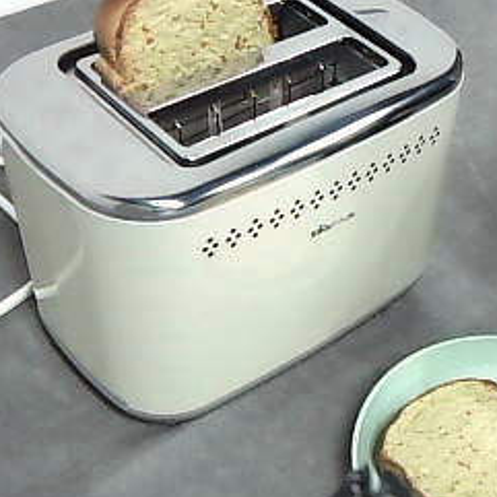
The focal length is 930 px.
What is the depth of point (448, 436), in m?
0.547
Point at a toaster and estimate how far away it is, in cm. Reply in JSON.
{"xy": [213, 234], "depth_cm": 45.4}
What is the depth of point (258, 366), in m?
0.561
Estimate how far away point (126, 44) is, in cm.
47.7
